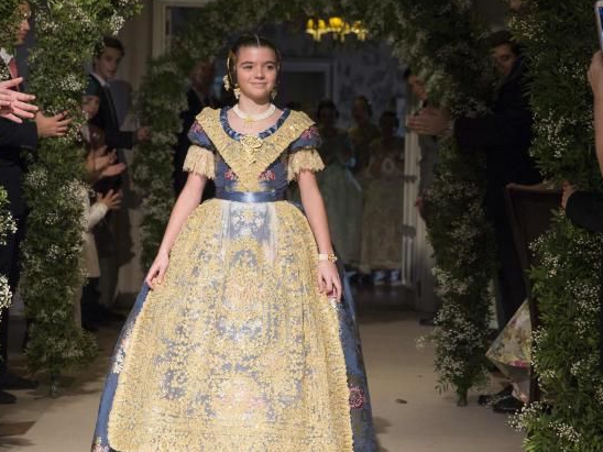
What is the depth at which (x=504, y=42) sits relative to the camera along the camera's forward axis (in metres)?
6.25

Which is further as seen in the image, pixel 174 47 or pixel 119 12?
pixel 174 47

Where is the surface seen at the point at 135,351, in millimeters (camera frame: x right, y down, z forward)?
(-547, 414, 4387)

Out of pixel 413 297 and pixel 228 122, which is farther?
pixel 413 297

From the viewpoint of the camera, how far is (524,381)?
220 inches

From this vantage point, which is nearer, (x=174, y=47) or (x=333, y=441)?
(x=333, y=441)

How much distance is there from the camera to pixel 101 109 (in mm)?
7857

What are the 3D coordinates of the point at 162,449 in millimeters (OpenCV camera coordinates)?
(-441, 707, 4209)

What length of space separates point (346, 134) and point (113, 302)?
9.81 feet

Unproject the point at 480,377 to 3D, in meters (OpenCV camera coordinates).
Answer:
(0.84, 0.72, 6.31)

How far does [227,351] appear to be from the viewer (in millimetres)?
4255

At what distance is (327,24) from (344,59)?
4.03m

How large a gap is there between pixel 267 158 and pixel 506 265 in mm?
1825

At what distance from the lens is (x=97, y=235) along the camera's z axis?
844cm

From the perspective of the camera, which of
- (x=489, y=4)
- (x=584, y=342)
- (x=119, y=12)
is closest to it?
(x=584, y=342)

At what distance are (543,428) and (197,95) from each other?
18.1 ft

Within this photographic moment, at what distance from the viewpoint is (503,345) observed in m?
5.48

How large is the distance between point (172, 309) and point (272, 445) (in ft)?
1.84

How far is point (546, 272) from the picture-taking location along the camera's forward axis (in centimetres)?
425

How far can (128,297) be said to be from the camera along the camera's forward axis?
1012 centimetres

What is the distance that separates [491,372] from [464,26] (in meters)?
1.66

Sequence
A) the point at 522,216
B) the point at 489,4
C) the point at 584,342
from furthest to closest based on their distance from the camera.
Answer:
the point at 489,4
the point at 522,216
the point at 584,342

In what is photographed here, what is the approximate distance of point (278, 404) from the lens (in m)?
4.22
